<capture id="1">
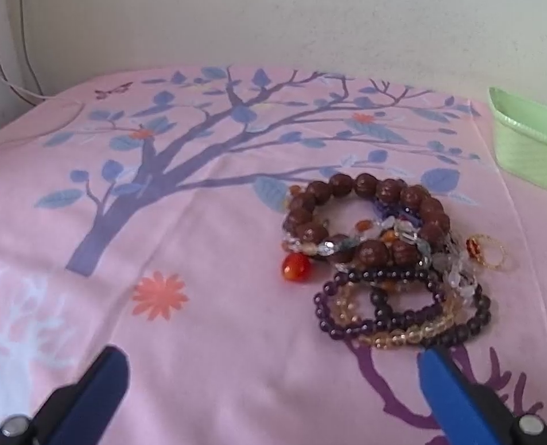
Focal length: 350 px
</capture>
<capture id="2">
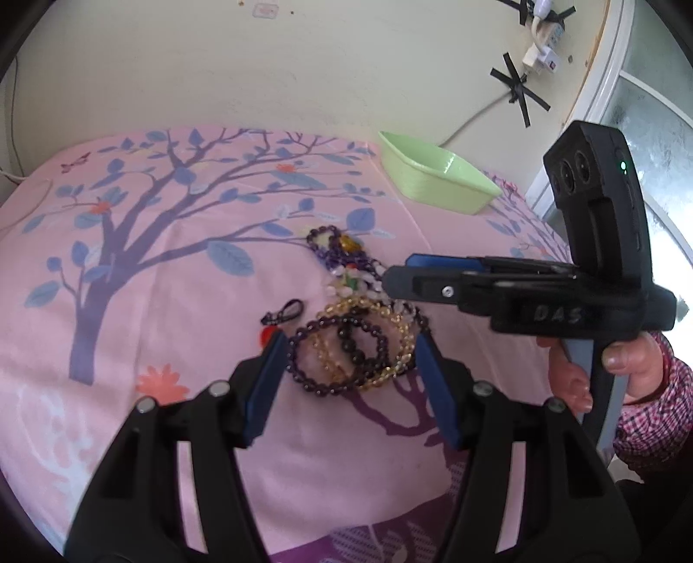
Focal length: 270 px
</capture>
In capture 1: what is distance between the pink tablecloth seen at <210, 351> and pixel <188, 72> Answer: 456 mm
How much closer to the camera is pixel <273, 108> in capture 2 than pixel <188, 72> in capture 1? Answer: 141 mm
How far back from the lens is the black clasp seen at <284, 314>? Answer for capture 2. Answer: 165 mm
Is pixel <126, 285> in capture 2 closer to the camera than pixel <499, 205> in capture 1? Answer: yep
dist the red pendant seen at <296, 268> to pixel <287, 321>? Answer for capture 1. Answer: 29 mm
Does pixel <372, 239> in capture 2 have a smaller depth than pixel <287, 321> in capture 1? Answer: nope
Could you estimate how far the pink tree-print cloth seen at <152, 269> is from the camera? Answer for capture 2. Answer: 155 mm
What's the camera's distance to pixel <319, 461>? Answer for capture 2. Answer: 111 mm
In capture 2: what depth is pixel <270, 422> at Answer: 118 mm
